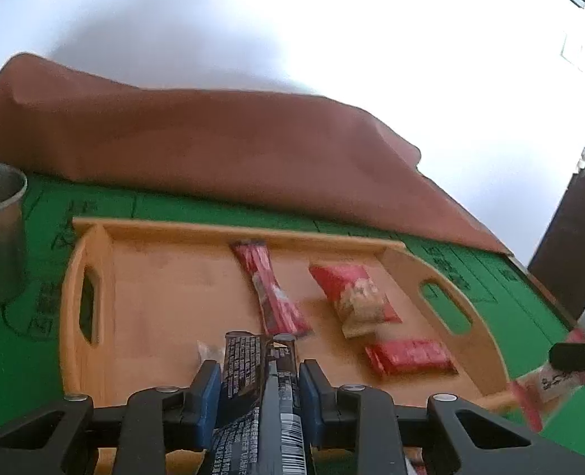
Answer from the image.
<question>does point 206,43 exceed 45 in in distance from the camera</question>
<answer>Nope.</answer>
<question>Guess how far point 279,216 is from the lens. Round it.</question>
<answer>Roughly 54 cm from the viewpoint.</answer>
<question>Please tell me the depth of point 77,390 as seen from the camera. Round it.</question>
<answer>It's about 20 cm away.</answer>
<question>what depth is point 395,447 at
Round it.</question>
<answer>7 cm, roughly.</answer>
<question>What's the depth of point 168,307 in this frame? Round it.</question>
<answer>I'd estimate 32 cm.</answer>
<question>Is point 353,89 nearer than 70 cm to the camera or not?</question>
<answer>Nope.</answer>
